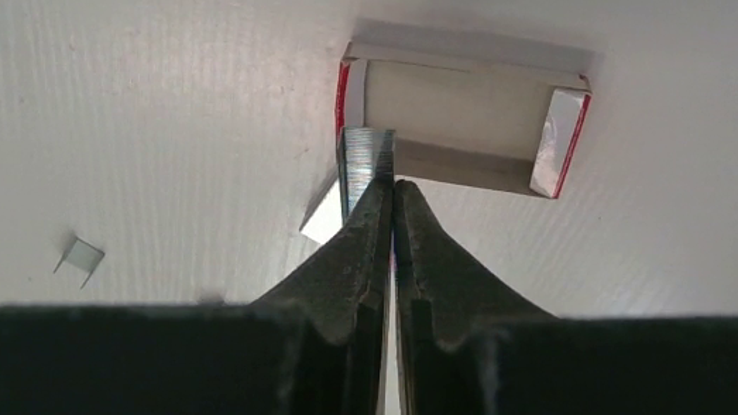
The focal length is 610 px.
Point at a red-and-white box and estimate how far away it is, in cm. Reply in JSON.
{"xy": [483, 117], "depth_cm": 18.0}
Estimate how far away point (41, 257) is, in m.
0.25
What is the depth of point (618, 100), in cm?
17.1
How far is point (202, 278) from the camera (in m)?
0.24
